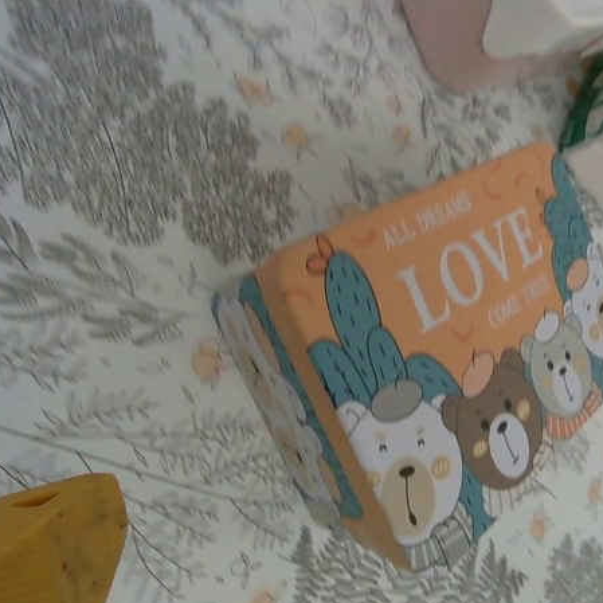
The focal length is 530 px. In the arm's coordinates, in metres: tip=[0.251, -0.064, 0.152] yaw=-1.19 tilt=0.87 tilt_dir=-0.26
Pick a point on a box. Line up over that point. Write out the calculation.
Box: at (439, 355)
Spot straight below the gripper: (170, 453)
Gap right in the picture ≈ 0.078 m
Gap up in the picture ≈ 0.037 m
Picture right, in the arm's axes = (cos(yaw), sin(yaw)) = (cos(-1.19), sin(-1.19)) = (0.372, -0.928)
Picture up, in the arm's axes = (-sin(yaw), cos(yaw)) = (0.928, 0.372)
Move = gap right × picture right + gap up × picture up = 0.078 × (0.372, -0.928) + 0.037 × (0.928, 0.372) = (0.063, -0.059) m
Target = tip + move = (0.251, -0.064) + (0.063, -0.059) = (0.314, -0.123) m
Distance to move = √(0.063² + (-0.059)²) = 0.086 m
Lined up before moving (within 0.02 m)? 0.086 ≥ 0.02, so no
